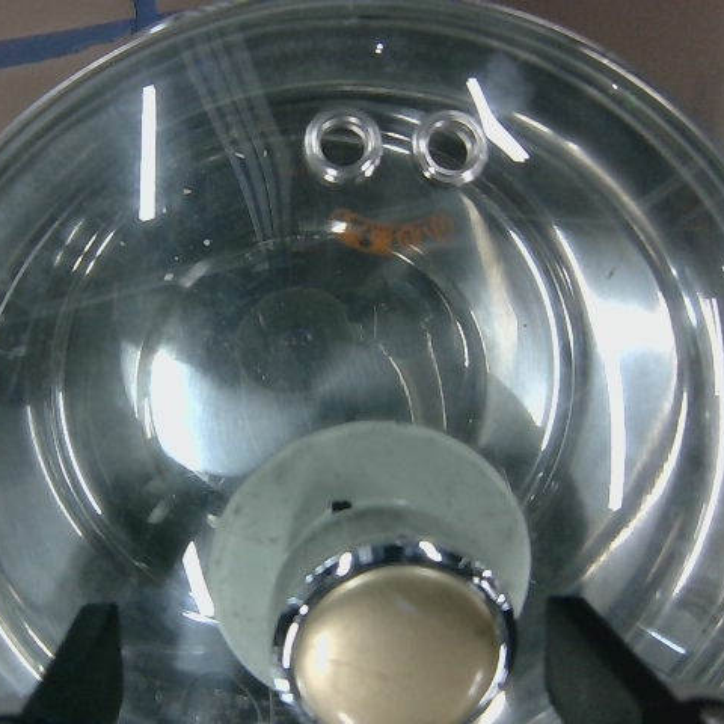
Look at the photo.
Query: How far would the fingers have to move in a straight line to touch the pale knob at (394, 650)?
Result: ~3.8 centimeters.
